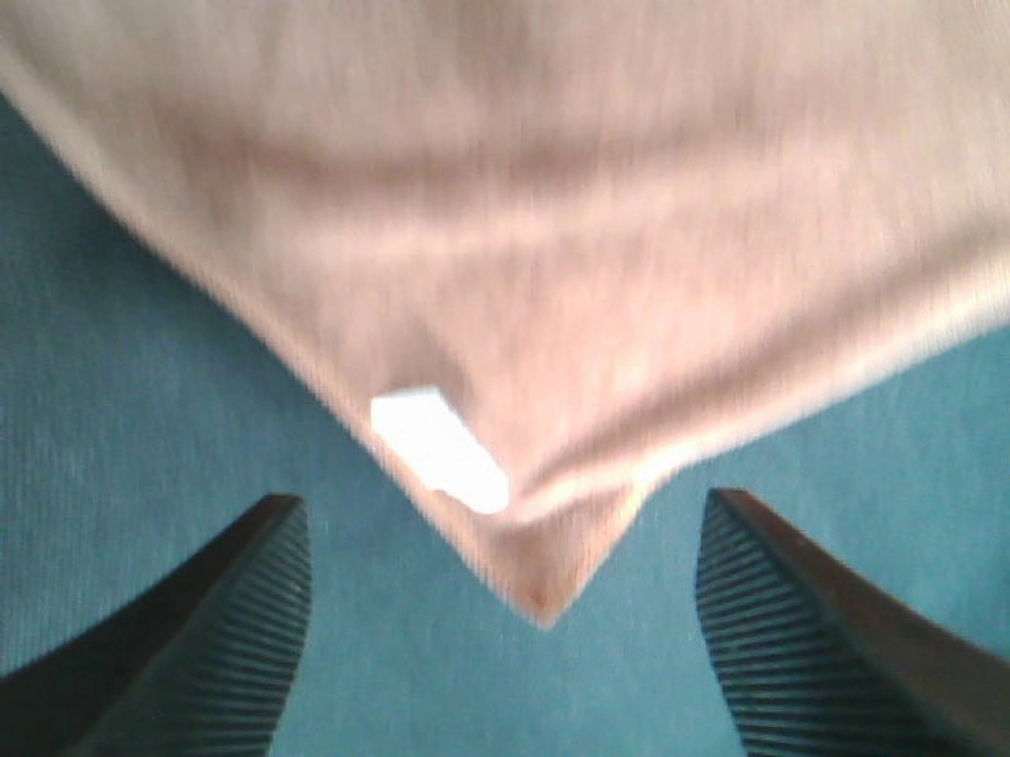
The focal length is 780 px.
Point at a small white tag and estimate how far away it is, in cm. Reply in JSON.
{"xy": [415, 421], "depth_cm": 20.2}
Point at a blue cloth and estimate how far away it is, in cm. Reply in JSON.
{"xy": [152, 418], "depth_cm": 18.9}
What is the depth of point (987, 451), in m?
0.25
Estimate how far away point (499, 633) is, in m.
0.23
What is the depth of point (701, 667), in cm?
25.6
